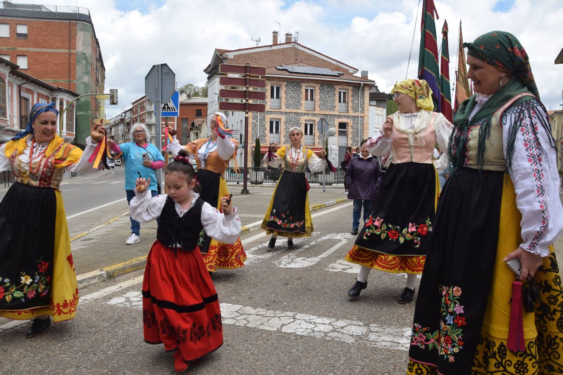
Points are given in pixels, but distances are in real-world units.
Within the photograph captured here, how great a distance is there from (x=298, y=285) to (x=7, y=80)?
36154 millimetres

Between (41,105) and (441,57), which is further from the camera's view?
(441,57)

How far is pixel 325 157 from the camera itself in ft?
24.7

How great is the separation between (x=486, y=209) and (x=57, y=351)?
3.10m

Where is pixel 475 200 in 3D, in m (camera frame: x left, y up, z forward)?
(-0.99, -0.07, 2.38)

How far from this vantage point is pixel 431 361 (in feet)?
8.18

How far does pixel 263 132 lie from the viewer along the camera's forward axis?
42969 mm

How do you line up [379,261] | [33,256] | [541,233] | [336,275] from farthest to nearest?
[336,275] > [379,261] > [33,256] > [541,233]

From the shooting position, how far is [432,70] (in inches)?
287

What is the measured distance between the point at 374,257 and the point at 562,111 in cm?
5941

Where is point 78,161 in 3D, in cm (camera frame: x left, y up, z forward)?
(171, 22, 393)

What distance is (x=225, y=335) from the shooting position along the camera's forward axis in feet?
12.3

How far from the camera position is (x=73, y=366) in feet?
10.5

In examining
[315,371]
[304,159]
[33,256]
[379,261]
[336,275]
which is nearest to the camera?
[315,371]

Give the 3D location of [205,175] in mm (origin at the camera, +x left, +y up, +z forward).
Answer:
(937, 150, 5785)

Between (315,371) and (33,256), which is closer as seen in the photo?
(315,371)

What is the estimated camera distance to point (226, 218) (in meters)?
3.33

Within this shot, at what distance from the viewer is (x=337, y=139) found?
148ft

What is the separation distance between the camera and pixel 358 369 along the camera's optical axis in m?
3.13

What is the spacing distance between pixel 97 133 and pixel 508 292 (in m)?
3.25

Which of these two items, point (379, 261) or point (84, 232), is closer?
point (379, 261)

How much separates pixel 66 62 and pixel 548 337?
5645 centimetres

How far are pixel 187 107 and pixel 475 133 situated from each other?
77647mm
